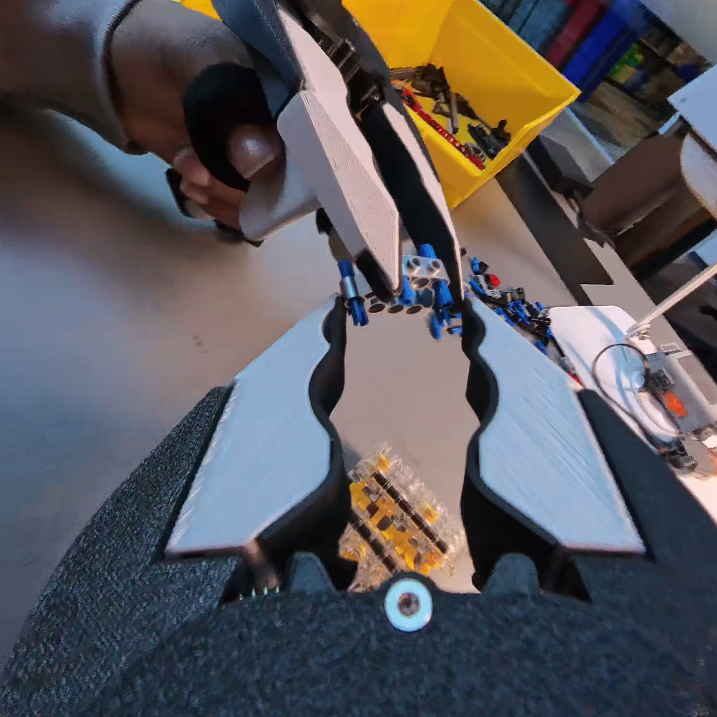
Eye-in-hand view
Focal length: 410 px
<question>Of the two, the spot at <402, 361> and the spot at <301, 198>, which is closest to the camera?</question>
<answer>The spot at <301, 198>.</answer>
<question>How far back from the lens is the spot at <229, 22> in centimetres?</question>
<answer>12.9 centimeters.</answer>
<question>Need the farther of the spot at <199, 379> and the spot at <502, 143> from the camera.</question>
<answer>The spot at <502, 143>.</answer>
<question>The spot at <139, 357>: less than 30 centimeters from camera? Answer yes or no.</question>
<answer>Yes.</answer>
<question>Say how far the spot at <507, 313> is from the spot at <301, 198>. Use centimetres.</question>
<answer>24.0 centimeters.</answer>
